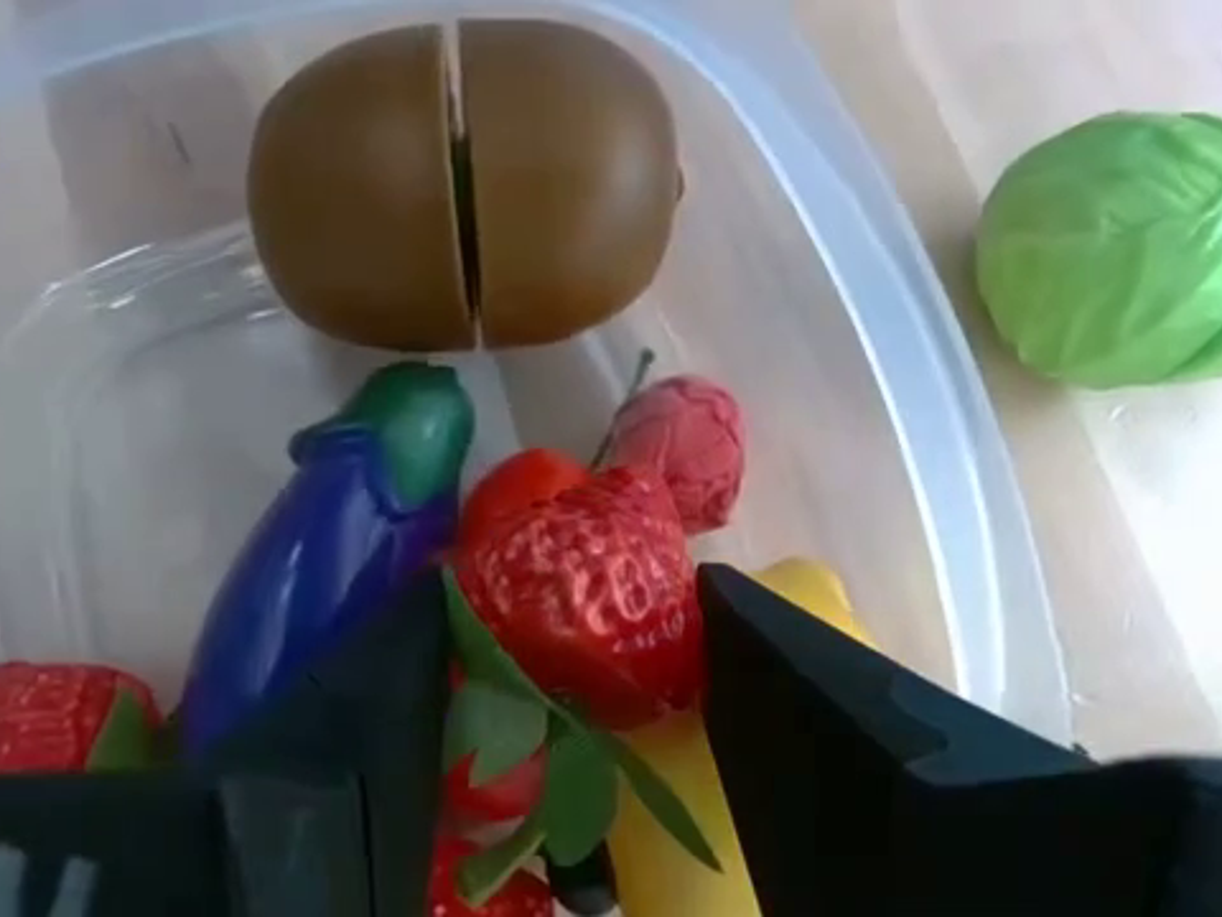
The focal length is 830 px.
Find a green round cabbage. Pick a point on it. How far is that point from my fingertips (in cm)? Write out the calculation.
Where the fingertips would meet: pixel (583, 605), depth ≈ 10.9 cm
Green round cabbage: pixel (1136, 248), depth ≈ 13.4 cm
Forward = object depth − fingertip depth = 13.4 − 10.9 = 2.5 cm
Right of the fingertips ≈ 9.3 cm
Down from the fingertips ≈ -5.4 cm
Straight-line distance = √(forward² + right² + down²) = √(2.5² + 9.3² + (-5.4)²) = 11.0 cm
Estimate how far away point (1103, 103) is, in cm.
18.0
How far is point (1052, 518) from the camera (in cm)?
16.2
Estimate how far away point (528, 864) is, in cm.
9.8
